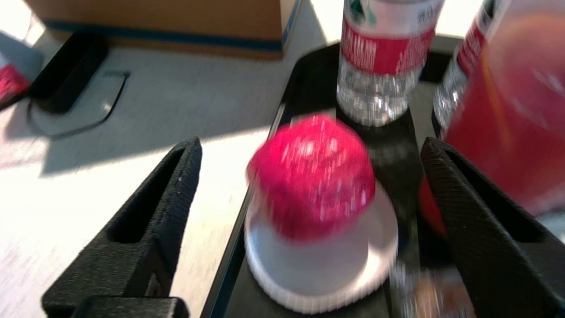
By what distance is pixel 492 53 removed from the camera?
0.437 ft

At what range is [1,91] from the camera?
322 millimetres

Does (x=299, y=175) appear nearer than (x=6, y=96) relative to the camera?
Yes

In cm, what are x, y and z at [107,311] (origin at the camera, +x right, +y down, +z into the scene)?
(-3.3, 2.9, 6.1)

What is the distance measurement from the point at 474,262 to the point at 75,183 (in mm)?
299

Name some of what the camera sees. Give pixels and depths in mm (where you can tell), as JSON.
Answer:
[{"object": "red fruit", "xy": [311, 175], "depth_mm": 180}, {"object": "red drink bottle", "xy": [528, 101], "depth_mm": 120}, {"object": "water bottle", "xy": [385, 51]}, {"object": "small white plate", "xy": [316, 270]}, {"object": "tray", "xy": [246, 314]}]

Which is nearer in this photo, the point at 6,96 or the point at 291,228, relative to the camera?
the point at 291,228

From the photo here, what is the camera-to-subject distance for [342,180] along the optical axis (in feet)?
0.592

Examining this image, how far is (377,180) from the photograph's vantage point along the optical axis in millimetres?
254

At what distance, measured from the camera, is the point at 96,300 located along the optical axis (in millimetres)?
63

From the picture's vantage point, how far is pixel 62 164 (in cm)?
28.7

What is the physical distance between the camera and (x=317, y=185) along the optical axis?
0.584 ft

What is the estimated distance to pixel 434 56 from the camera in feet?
0.950

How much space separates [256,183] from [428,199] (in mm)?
118

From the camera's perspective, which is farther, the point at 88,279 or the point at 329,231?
the point at 329,231

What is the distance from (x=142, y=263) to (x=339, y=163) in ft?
0.429

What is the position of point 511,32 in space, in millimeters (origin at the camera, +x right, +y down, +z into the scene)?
(90, -50, 123)

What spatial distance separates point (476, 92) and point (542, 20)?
4.1cm
